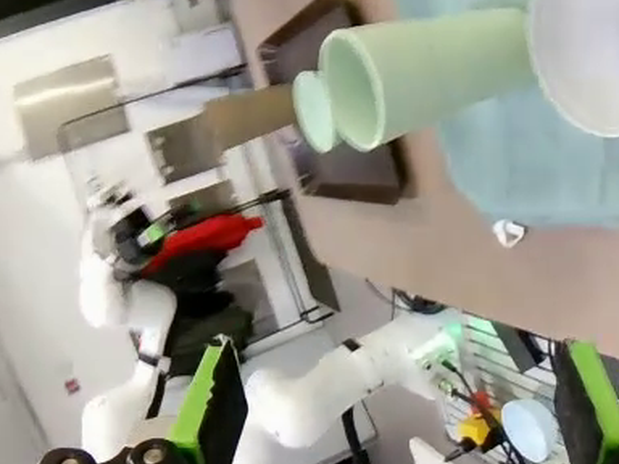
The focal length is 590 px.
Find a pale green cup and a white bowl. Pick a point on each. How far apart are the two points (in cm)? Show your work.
Pale green cup: pixel (395, 78), depth ≈ 37.8 cm
White bowl: pixel (603, 29), depth ≈ 38.6 cm
Offset across the image ≈ 15.3 cm
Depth offset = 38.6 - 37.8 = 0.8 cm
Total distance = sqrt(offset across the image^2 + depth offset^2) = sqrt(15.3^2 + 0.8^2) = 15.3 cm
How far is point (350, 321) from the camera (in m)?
4.157
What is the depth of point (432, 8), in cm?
54.2
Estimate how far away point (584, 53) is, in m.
0.393
